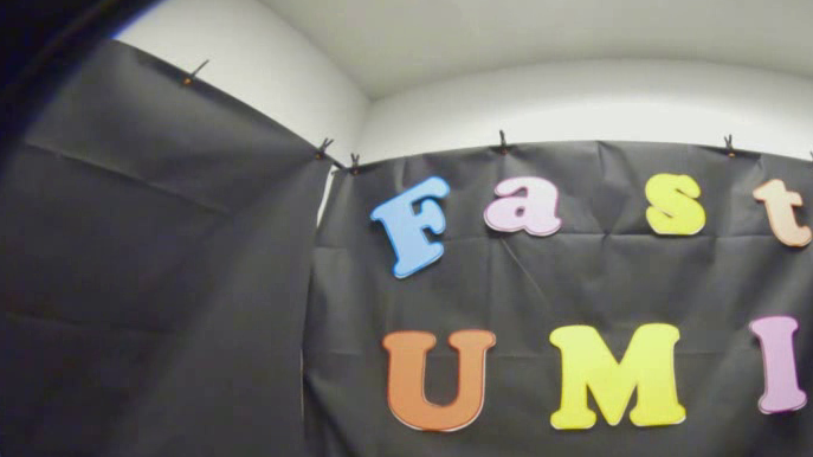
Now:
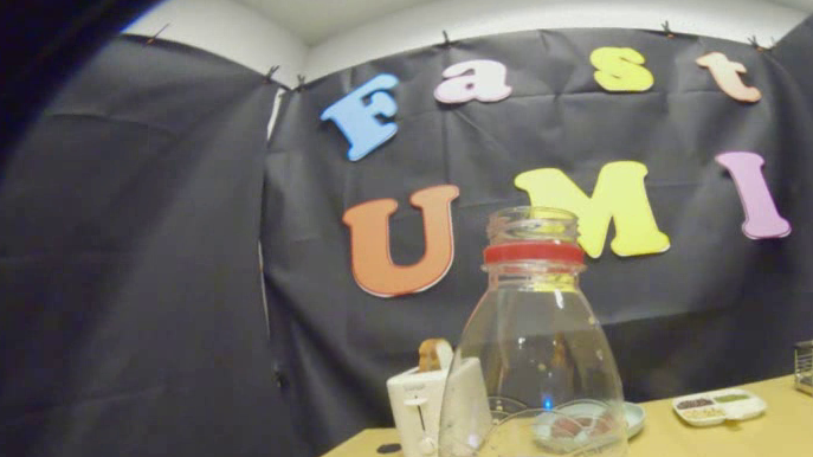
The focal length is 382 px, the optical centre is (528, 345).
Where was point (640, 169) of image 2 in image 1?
[673, 334]
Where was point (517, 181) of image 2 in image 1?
[553, 337]
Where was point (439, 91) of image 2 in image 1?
[489, 213]
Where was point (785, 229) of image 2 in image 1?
[800, 401]
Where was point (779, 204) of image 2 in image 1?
[801, 373]
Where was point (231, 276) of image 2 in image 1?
[271, 378]
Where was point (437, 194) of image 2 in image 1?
[474, 339]
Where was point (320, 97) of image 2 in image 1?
[371, 188]
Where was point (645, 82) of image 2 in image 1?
[696, 223]
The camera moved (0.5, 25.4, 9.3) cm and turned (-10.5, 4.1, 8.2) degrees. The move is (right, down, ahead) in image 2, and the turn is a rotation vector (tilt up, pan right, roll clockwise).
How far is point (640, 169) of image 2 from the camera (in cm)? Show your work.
Same point in image 1: (673, 334)
Lens distortion: too large to triangulate
Depth: about 83.6 cm
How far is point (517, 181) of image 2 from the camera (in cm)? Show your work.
Same point in image 1: (553, 337)
Lens distortion: too large to triangulate
Depth: about 85.6 cm
